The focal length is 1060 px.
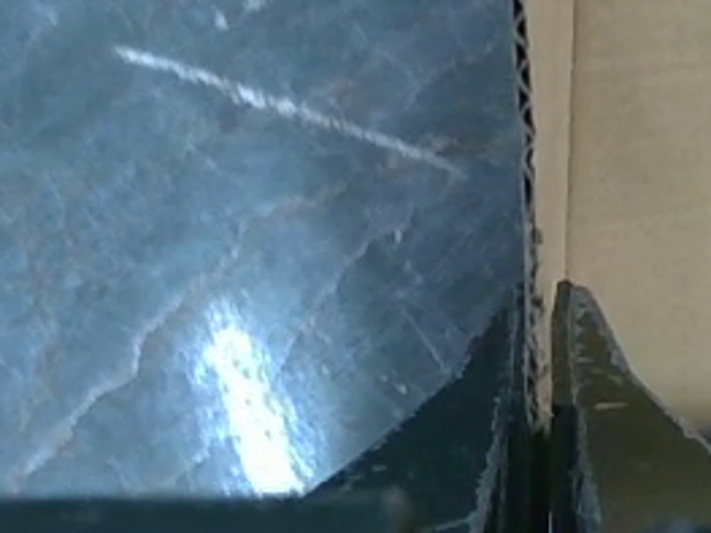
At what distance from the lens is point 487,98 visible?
0.661 ft

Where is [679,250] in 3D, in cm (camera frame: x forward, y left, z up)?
(19.7, -6.2, 0.3)

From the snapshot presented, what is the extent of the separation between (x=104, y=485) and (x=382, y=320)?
58 millimetres

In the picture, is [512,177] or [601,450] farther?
[512,177]

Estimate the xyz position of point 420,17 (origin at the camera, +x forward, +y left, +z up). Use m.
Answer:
(0.201, -0.012, 0.047)

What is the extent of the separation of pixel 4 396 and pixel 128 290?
2.9 cm

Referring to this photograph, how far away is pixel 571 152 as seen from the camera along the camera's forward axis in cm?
19.4

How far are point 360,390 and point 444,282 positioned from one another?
0.026 metres

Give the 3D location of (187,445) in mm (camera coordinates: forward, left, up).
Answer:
(208, 30, -33)

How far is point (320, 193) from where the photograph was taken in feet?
0.669

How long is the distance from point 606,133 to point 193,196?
78 millimetres

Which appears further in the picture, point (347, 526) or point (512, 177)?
point (512, 177)

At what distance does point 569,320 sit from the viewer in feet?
0.411

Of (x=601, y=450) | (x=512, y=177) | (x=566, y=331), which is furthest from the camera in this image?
(x=512, y=177)

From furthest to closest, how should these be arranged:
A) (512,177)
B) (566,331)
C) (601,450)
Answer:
(512,177), (566,331), (601,450)

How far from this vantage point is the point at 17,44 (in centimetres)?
20.5

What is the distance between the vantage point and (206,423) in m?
0.208

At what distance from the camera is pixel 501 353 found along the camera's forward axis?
115mm

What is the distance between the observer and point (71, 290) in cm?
20.7

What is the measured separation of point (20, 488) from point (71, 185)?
0.183ft

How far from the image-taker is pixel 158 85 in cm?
20.4

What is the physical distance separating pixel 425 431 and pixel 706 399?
12.6cm
